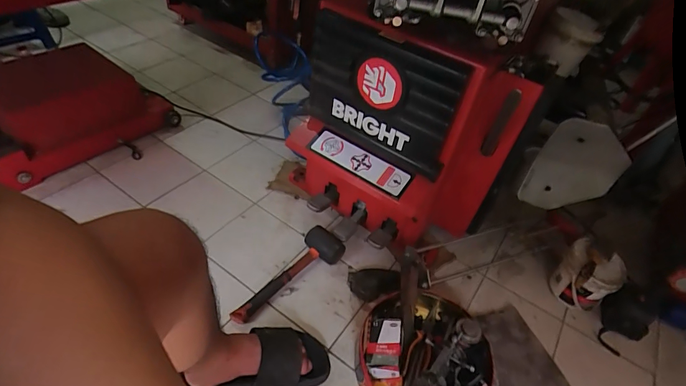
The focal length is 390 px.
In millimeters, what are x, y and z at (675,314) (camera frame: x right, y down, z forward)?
(763, 280, 888)

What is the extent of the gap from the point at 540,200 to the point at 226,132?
91.3 cm

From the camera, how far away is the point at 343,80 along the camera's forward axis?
776mm

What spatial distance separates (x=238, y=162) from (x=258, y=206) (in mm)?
187

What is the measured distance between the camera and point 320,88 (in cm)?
82.1

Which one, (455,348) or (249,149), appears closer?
(455,348)

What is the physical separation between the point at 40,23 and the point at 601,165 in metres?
1.856

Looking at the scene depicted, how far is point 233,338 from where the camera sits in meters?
0.674

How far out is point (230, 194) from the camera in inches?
40.54

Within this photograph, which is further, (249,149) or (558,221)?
(249,149)

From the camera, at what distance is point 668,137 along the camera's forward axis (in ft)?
3.343

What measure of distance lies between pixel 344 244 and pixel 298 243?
0.366 ft

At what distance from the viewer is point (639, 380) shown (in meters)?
0.808

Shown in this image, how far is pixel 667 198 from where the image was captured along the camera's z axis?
3.666 ft

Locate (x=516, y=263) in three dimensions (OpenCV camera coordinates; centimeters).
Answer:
(44.2, 17.9, 98.6)

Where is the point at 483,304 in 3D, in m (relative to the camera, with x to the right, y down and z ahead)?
(0.329, 0.262, 0.907)

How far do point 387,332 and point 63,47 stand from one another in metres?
1.327

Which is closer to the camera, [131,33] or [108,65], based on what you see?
[108,65]

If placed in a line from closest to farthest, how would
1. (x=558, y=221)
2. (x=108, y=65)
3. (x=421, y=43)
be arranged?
1. (x=421, y=43)
2. (x=558, y=221)
3. (x=108, y=65)

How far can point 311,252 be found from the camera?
0.896 metres

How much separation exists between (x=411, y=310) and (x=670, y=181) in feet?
2.874

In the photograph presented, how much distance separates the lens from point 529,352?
79.9 centimetres

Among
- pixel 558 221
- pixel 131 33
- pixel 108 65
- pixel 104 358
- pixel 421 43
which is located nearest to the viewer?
pixel 104 358
